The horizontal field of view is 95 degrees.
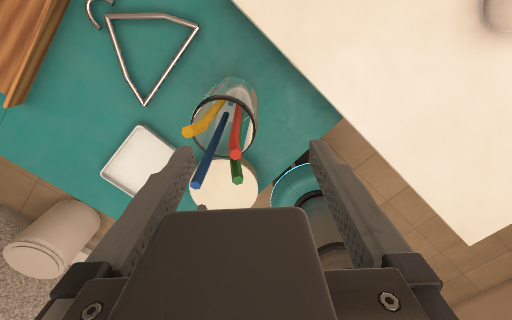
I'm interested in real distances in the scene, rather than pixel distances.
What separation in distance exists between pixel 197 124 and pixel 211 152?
5.2cm

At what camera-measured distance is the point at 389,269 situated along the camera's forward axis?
60 millimetres

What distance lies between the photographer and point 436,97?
306 mm

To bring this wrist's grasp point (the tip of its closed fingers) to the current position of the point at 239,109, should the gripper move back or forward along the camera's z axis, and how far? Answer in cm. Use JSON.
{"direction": "forward", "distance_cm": 13.7}

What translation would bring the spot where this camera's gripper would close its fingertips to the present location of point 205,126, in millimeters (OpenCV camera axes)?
(-41, -25, 39)

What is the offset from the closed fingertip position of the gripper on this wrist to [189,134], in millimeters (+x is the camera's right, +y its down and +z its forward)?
(-47, -15, 12)

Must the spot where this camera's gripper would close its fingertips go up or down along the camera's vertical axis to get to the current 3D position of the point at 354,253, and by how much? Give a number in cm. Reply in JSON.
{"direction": "down", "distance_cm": 4.0}

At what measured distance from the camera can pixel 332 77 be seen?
0.295 metres

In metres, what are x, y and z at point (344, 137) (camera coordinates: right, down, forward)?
(0.460, -0.117, 1.232)

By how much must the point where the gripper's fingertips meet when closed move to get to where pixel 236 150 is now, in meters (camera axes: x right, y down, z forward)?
(-0.012, -0.003, 0.019)

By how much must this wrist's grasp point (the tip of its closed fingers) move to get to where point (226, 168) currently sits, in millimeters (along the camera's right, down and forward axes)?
(-47, 19, 235)

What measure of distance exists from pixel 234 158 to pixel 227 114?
17.3 cm

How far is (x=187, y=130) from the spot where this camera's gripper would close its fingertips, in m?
0.053

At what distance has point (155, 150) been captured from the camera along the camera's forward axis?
1.403 ft

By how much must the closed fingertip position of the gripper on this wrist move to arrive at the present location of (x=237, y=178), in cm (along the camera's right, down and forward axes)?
(-1.2, 2.0, 3.1)

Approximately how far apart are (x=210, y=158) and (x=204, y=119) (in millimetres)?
39

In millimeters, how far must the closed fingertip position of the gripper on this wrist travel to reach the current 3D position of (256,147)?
259

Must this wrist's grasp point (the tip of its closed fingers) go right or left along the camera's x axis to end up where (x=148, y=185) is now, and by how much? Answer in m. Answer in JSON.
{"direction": "left", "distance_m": 0.052}

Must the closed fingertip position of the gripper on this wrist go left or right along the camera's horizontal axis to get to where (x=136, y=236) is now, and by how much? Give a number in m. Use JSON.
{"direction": "left", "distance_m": 0.042}

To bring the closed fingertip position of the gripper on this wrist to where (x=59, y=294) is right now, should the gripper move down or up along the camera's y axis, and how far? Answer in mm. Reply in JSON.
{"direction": "down", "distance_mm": 43}
